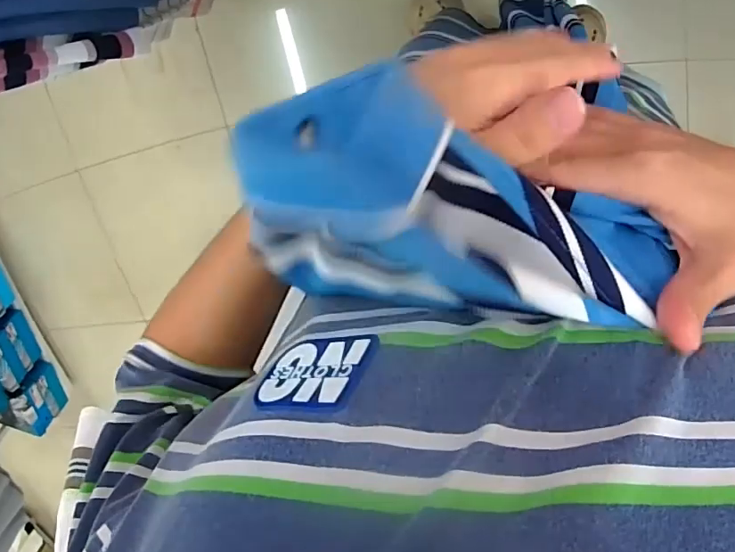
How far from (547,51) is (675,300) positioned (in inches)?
5.22

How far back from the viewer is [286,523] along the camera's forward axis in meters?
0.173

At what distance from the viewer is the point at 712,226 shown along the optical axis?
205 millimetres

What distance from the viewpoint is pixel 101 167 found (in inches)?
62.84

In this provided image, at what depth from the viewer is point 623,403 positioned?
0.175m

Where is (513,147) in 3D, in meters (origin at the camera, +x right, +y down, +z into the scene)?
(0.061, -0.055, 0.220)

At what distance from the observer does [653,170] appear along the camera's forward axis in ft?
0.733

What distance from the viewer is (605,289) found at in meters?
0.198

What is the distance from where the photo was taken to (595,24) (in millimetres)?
1104

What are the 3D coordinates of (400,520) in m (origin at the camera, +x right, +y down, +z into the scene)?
(0.010, 0.079, 0.164)

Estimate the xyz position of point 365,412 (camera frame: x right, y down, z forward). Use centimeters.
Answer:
(-0.1, 5.0, 19.6)

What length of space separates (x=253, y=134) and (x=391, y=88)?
59 millimetres

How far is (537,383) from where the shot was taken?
7.48 inches

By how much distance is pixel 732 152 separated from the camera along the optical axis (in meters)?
0.225
